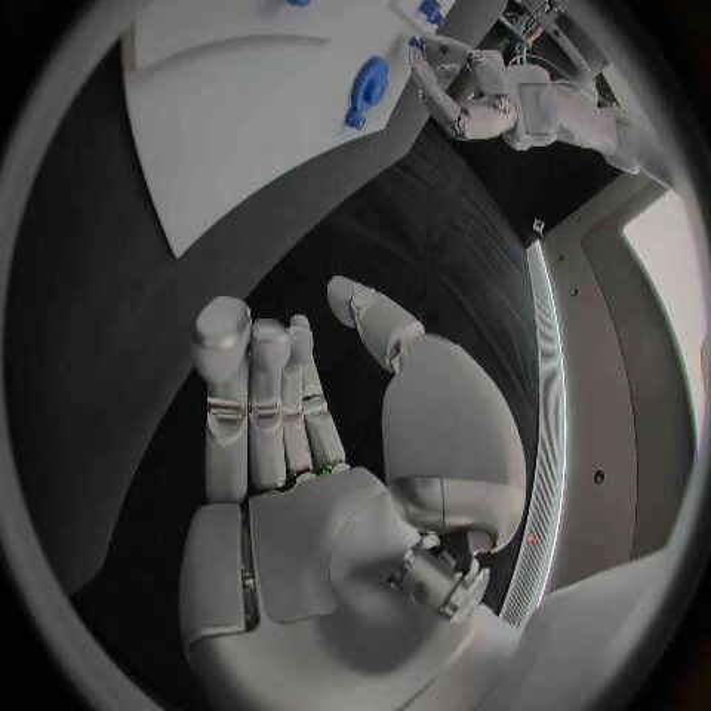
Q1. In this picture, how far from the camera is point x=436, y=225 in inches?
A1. 42.8

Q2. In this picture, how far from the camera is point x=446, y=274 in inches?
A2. 40.2

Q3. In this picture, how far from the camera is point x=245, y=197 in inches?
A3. 6.3

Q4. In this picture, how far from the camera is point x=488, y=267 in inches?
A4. 47.0

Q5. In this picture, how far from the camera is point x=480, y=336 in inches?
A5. 39.9

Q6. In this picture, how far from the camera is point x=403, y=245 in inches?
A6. 37.4

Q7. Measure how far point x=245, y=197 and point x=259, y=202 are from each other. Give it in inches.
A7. 1.2

